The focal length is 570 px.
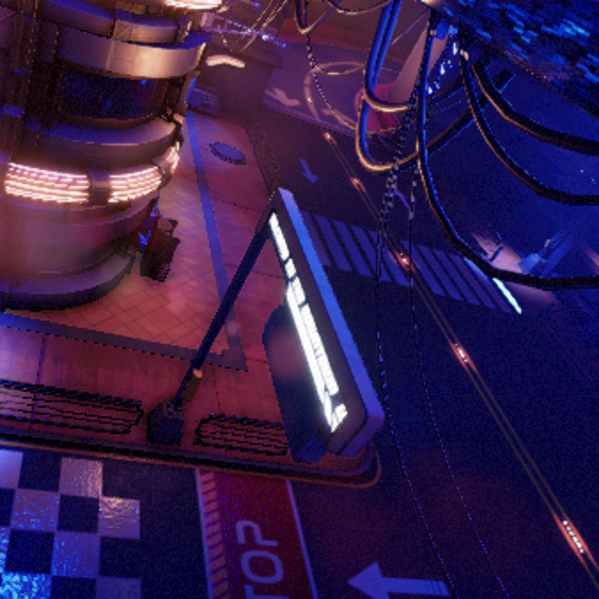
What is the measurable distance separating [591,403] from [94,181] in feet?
76.2

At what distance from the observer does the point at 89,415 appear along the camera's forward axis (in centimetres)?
1277

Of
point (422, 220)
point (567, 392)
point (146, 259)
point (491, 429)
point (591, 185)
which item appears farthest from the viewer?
point (422, 220)

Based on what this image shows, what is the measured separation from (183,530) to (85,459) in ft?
9.22

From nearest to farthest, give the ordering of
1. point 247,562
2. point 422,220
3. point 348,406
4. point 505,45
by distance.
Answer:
1. point 348,406
2. point 505,45
3. point 247,562
4. point 422,220

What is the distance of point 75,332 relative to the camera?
1523 centimetres

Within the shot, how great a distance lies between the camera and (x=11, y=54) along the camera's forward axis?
10.6m

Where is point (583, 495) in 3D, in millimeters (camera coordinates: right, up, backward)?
(9491, -6763, -21056)

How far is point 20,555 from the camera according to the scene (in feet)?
34.0

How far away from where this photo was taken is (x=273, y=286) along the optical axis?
72.0 feet

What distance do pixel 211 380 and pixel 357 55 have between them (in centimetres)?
6172

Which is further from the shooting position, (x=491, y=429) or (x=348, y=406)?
(x=491, y=429)

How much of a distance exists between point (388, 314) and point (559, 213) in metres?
16.8

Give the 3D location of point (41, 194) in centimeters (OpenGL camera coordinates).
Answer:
(-588, 239, -1218)

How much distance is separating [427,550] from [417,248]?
18.7m

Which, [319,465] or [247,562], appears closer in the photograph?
[247,562]

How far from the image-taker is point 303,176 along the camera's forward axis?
32622 mm

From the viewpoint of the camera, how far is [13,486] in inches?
445

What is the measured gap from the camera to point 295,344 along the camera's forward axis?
28.2 feet

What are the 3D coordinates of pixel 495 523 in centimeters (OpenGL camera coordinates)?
(563, -669, -1779)

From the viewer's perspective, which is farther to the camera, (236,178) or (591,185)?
(591,185)

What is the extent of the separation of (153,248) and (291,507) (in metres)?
9.06

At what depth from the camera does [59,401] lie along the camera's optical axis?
12.2 m
